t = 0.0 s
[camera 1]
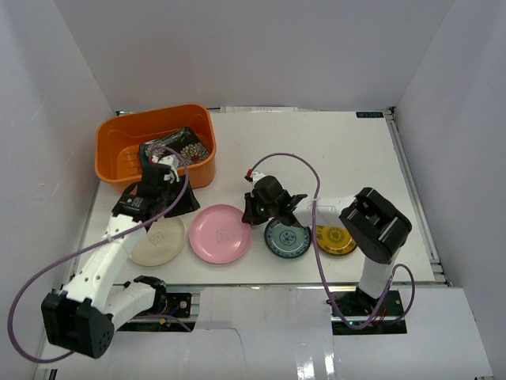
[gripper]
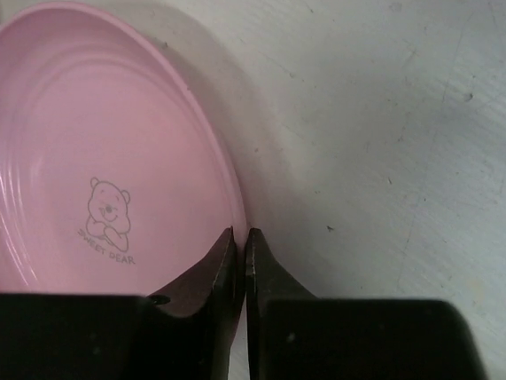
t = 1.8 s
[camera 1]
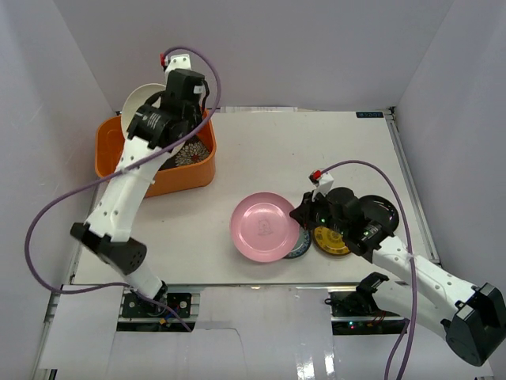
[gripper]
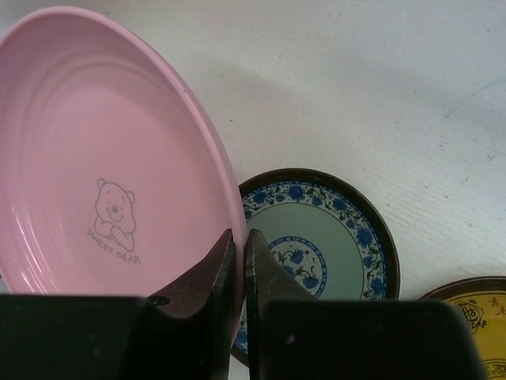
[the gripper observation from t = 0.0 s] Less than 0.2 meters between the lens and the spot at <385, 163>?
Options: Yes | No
Yes
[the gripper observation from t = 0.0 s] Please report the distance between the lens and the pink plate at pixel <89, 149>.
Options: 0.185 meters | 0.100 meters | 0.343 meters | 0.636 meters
0.185 meters
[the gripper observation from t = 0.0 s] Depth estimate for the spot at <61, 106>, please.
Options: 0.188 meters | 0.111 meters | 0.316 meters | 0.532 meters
0.188 meters
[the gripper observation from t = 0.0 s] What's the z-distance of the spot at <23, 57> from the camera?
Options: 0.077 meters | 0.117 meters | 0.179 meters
0.179 meters
